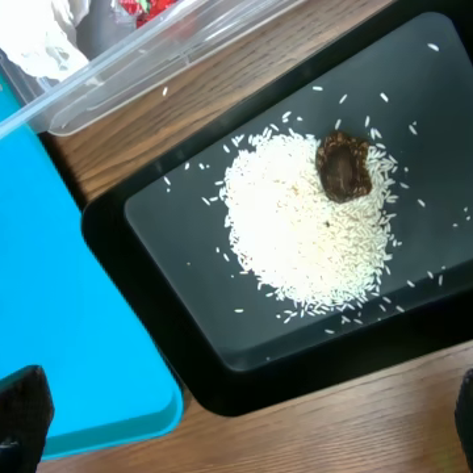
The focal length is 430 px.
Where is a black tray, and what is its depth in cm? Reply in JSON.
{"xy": [250, 360], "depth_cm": 34.2}
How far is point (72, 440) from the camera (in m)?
0.420
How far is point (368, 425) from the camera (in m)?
0.339
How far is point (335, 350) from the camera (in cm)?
31.2
